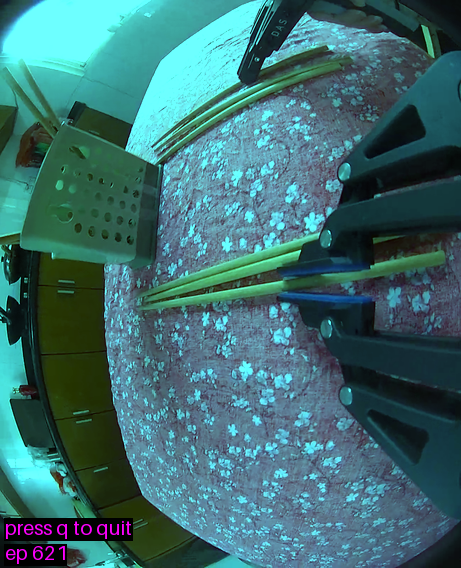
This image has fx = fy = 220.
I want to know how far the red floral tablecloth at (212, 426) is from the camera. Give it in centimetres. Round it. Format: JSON {"value_cm": 16}
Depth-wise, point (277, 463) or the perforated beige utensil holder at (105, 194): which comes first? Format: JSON {"value": "point (277, 463)"}
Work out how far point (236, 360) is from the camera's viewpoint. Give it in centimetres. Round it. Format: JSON {"value_cm": 15}
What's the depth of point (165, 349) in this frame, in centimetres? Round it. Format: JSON {"value_cm": 20}
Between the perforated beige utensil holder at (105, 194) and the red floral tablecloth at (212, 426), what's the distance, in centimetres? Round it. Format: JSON {"value_cm": 23}
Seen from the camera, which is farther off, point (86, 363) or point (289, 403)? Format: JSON {"value": "point (86, 363)"}
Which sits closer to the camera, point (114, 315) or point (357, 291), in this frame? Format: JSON {"value": "point (357, 291)"}
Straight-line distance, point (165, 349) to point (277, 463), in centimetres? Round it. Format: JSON {"value_cm": 14}
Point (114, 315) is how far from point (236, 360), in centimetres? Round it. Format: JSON {"value_cm": 21}
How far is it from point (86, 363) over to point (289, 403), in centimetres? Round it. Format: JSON {"value_cm": 127}
